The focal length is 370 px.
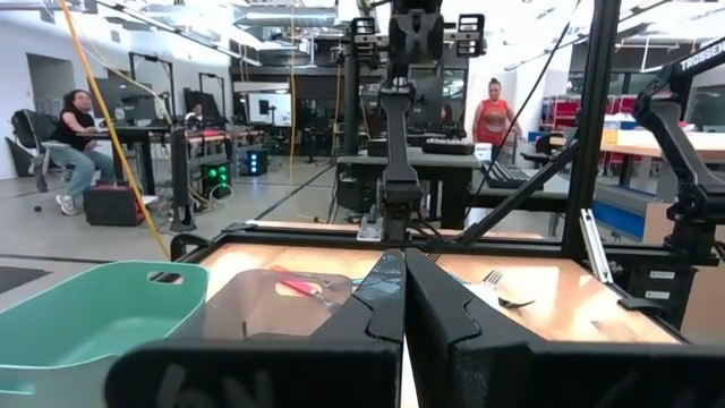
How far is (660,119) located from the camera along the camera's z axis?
2.786 ft

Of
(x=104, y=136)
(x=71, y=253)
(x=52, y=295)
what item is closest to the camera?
(x=52, y=295)

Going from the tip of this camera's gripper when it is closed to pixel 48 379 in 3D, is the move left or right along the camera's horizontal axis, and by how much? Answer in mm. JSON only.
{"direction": "left", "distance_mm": 244}

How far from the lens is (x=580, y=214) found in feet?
2.35

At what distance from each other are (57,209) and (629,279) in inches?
210.56

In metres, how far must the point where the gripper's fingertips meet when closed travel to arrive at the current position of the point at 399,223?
0.67

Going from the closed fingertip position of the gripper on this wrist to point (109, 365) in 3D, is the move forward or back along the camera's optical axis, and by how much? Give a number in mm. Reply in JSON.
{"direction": "forward", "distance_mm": 174}

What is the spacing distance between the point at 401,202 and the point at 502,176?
1.758 feet

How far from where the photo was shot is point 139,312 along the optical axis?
468 mm

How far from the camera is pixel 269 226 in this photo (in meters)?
0.87

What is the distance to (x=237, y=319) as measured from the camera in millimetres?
440

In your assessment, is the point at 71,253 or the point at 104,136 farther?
the point at 104,136

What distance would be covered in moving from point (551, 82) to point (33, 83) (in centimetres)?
747.5

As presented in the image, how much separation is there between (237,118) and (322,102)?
1376mm

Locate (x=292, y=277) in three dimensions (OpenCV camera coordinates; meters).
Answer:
(-0.087, 0.084, 0.443)

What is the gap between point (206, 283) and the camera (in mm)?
445

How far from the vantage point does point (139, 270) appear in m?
0.46

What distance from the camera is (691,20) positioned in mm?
4777

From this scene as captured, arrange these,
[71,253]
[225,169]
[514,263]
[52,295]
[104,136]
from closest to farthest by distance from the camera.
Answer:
[52,295] < [514,263] < [71,253] < [104,136] < [225,169]

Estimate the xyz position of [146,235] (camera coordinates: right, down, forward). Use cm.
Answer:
(-204.6, 25.8, 342.1)

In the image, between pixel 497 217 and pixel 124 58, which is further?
pixel 124 58

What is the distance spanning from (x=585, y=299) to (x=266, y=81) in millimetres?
5896

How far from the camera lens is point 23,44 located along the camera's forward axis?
16.281ft

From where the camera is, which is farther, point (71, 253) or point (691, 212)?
point (71, 253)

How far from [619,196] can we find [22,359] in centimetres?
290.9

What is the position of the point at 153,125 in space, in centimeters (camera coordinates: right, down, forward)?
(-241.5, -94.0, 416.5)

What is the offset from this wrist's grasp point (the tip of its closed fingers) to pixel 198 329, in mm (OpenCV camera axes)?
(-199, 119, 306)
